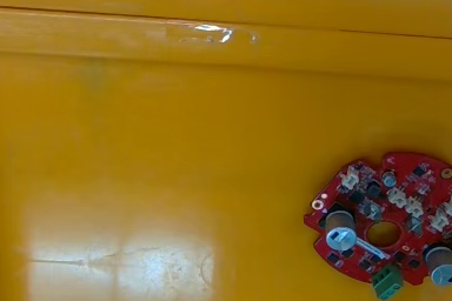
Is the width of the green block seen at (x=385, y=283) over 3 cm?
Answer:
no
Is it left or right that the round red circuit board seen at (x=423, y=202) needs to move in order to be horizontally centred in the image?
Answer:
left
To get to the round red circuit board seen at (x=423, y=202), what vertical direction in the photo does the green block seen at (x=385, y=283) need to move in?
Answer:
up
Would the green block seen at (x=385, y=283) have to shift to the right or to the left to be centred horizontally in the shot?
Answer:
left
